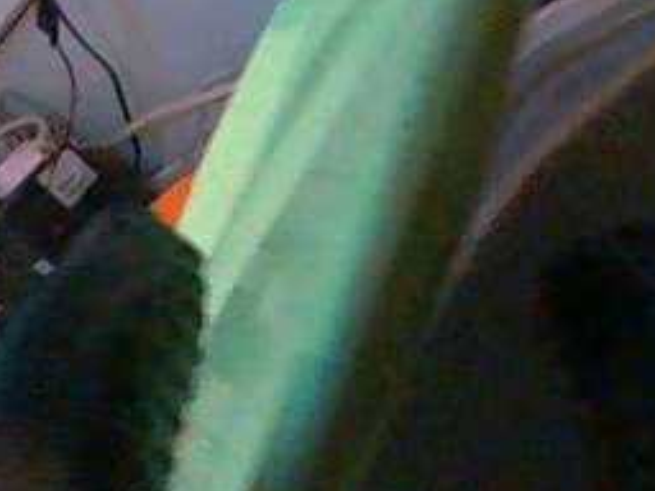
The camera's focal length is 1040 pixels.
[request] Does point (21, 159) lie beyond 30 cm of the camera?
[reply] yes
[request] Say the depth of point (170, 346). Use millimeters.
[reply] 83 mm
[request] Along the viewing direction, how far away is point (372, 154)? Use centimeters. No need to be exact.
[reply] 8 cm
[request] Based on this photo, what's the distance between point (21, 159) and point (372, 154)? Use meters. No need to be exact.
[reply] 0.73 m
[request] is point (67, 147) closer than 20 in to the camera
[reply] no
